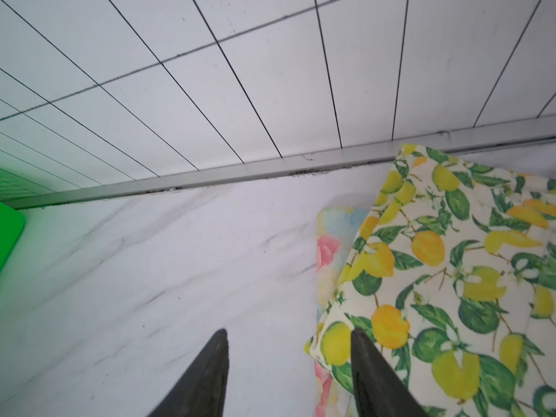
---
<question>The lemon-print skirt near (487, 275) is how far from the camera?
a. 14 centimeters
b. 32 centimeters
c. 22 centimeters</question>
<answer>a</answer>
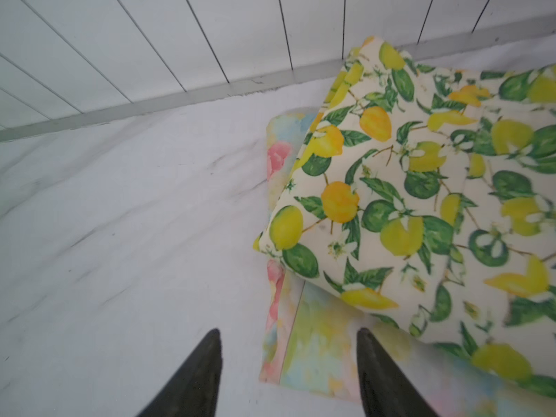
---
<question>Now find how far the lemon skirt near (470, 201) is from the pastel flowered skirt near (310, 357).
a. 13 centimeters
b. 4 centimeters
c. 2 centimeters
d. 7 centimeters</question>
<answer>a</answer>
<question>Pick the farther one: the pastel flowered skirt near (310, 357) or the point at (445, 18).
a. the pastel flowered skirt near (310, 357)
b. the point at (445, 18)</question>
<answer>b</answer>
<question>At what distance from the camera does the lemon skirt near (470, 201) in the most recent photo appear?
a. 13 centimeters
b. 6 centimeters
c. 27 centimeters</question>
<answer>a</answer>
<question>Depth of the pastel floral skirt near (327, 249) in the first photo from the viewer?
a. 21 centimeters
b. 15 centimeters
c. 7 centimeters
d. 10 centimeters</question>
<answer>a</answer>
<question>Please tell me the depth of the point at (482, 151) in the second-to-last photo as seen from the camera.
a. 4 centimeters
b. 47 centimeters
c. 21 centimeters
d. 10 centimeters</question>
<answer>c</answer>
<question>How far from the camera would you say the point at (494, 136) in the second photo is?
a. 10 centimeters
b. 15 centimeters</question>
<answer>b</answer>
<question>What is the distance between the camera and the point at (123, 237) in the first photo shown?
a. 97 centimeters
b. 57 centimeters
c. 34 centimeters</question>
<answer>c</answer>
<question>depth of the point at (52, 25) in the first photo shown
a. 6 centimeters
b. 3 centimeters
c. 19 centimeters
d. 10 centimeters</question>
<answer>c</answer>
